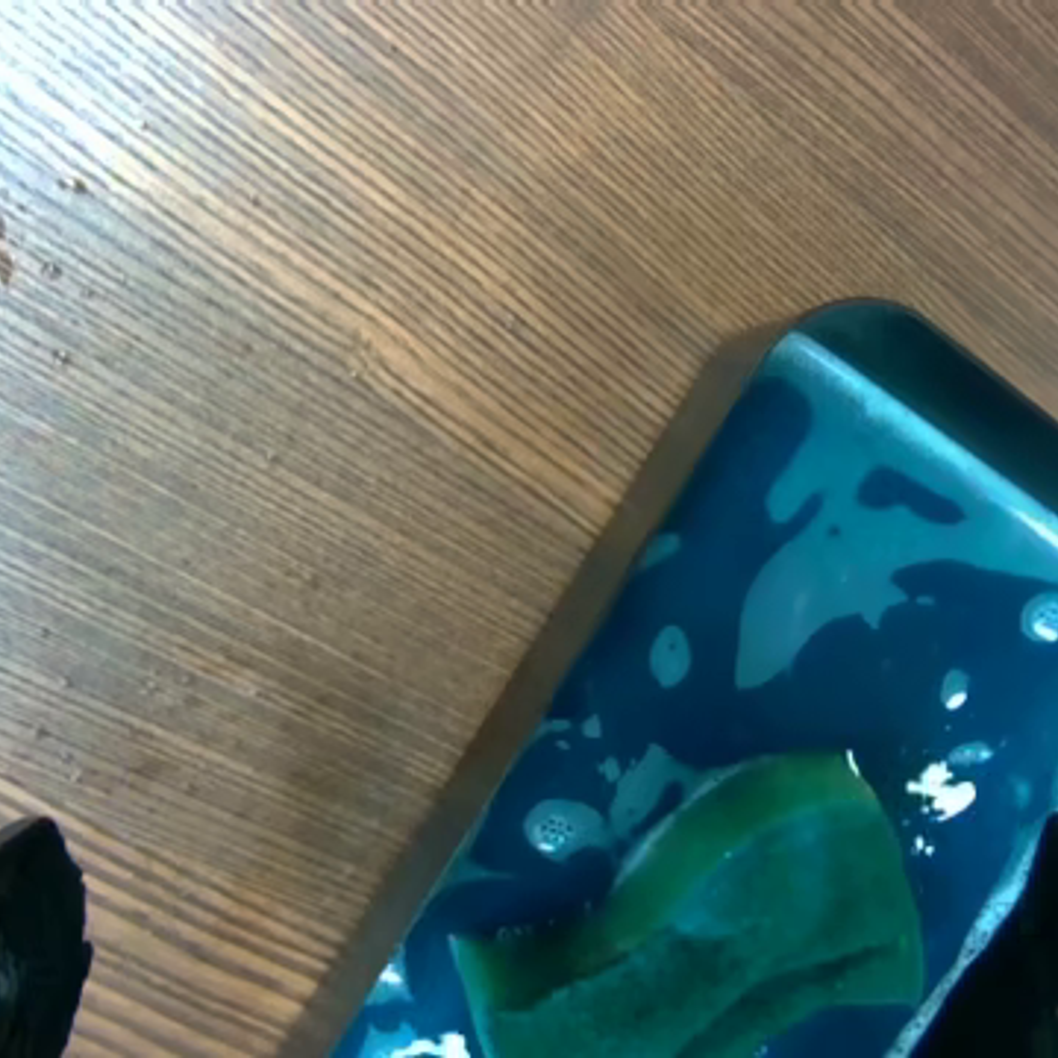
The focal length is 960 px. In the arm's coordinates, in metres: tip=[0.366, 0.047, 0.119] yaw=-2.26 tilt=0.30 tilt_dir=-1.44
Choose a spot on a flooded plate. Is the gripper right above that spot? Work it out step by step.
Flooded plate: at (889, 650)
Spot straight below the gripper: (432, 545)
Offset right in the image ≈ 0.118 m
Offset up in the image ≈ -0.033 m
Image right, in the arm's axes = (cos(yaw), sin(yaw)) = (cos(-2.26), sin(-2.26)) = (-0.636, -0.772)
Image up, in the arm's axes = (-sin(yaw), cos(yaw)) = (0.772, -0.636)
Move = offset right * image right + offset up * image up = 0.118 * (-0.636, -0.772) + (-0.033) * (0.772, -0.636) = (-0.101, -0.070) m
Target = tip + move = (0.366, 0.047) + (-0.101, -0.070) = (0.265, -0.023) m
Length of the move = sqrt((-0.101)^2 + (-0.070)^2) = 0.123 m
Lined up (within 0.02 m)? 0.123 >= 0.02, so no
